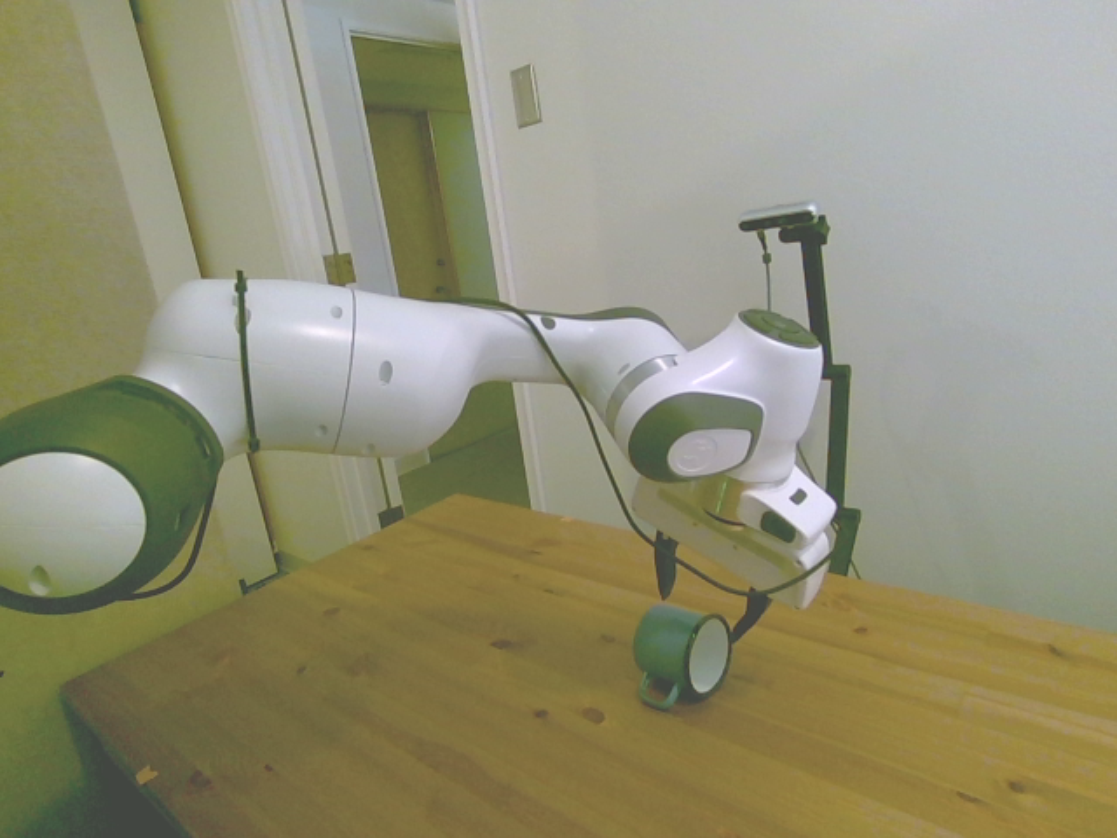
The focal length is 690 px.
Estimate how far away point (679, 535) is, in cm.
68.6
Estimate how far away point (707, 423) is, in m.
0.505
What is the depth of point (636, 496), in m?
0.709
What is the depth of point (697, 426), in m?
0.504
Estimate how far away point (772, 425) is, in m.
0.547
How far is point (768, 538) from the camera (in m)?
0.600
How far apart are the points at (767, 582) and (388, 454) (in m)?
0.380
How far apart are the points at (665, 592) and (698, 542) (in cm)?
10.1
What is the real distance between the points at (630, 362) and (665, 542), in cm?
24.3
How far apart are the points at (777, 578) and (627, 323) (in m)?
0.268
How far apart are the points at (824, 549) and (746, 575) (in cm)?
8.0
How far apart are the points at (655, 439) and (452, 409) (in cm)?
15.8
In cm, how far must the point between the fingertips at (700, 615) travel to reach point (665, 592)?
4.3
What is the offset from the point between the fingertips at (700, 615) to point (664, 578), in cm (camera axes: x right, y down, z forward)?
-3.9, -3.9, 0.3
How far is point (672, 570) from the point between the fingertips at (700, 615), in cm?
6.0
